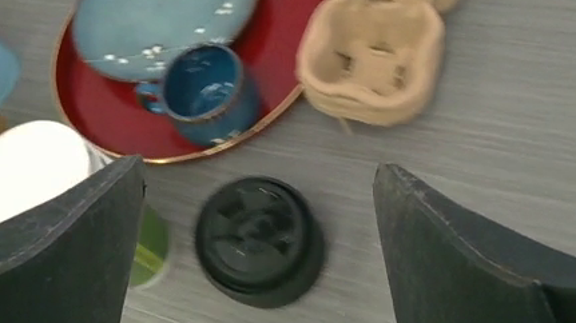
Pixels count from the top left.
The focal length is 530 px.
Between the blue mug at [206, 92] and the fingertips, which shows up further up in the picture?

the blue mug at [206, 92]

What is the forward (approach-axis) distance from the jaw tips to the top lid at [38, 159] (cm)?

10.7 cm

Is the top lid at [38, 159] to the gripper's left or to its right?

left

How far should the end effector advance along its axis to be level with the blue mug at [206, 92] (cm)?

25.4 cm

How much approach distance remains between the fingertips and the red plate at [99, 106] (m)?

0.270 m

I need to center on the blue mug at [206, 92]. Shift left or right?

left

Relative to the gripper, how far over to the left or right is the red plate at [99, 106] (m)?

left 0.171 m

